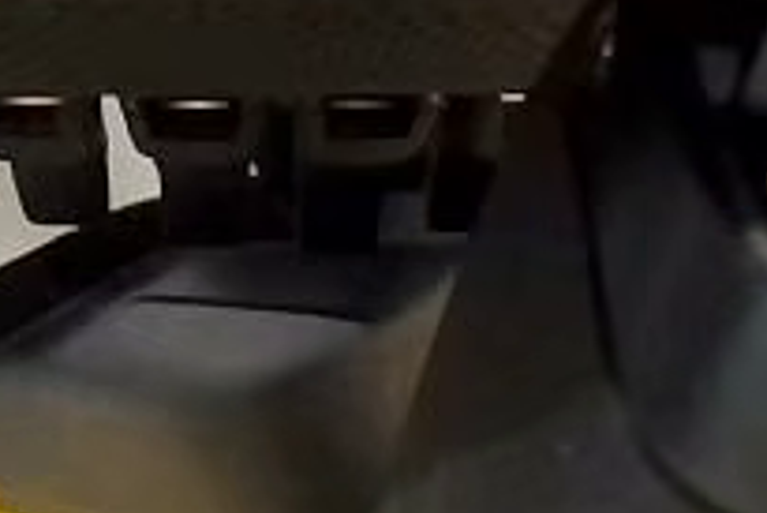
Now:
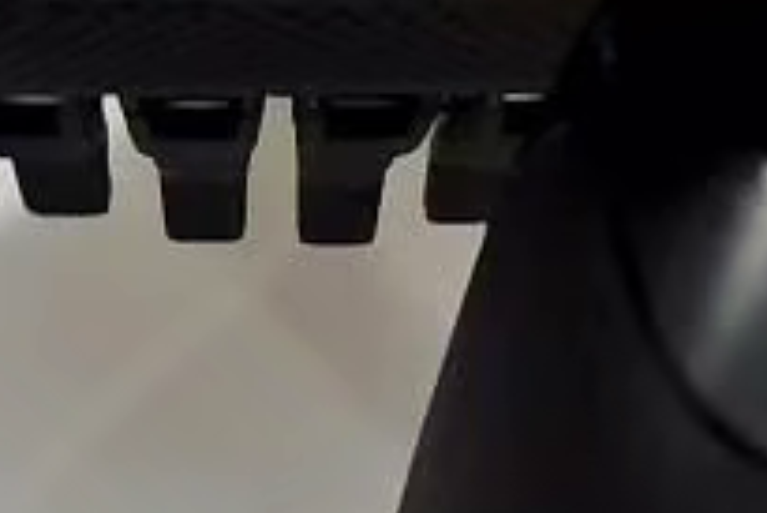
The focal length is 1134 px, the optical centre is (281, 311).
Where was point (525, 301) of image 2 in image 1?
on the gripper
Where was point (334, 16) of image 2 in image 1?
on the gripper
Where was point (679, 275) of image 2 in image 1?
on the gripper
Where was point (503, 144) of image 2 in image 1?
on the gripper
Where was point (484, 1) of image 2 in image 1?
on the gripper
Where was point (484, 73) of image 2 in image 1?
on the gripper
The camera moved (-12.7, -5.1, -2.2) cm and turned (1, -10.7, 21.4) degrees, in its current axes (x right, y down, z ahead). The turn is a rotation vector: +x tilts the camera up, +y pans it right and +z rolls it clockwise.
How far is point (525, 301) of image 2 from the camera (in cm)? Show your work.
Same point in image 1: it moves with the camera, so can't triangulate
Depth by eye ~ 6.8 cm
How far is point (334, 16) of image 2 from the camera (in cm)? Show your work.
Same point in image 1: it moves with the camera, so can't triangulate
Depth by eye ~ 7.6 cm
